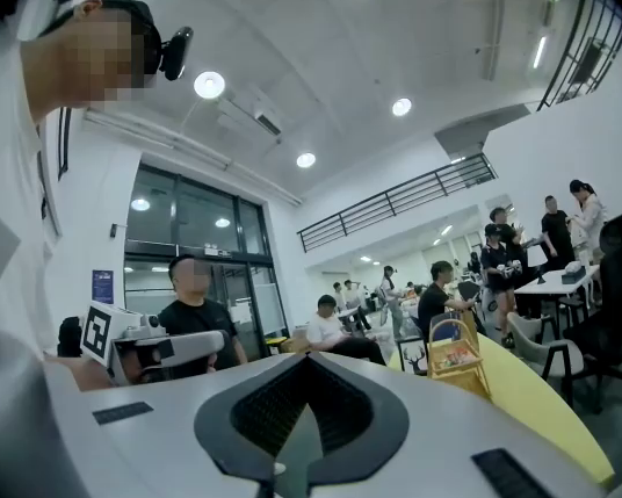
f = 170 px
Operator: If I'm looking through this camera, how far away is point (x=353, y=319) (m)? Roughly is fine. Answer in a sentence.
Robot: The distance from the camera to point (x=353, y=319) is 4.1 m.
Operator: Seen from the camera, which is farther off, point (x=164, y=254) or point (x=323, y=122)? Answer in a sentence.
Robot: Between point (x=164, y=254) and point (x=323, y=122), the one lying at greater depth is point (x=323, y=122).
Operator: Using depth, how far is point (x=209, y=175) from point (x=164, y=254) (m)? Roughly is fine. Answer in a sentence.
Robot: The distance separating point (x=209, y=175) and point (x=164, y=254) is roughly 2.0 m.
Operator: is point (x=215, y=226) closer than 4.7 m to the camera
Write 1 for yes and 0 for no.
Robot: 1
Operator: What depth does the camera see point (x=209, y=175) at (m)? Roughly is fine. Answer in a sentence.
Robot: The camera is separated from point (x=209, y=175) by 3.5 m.
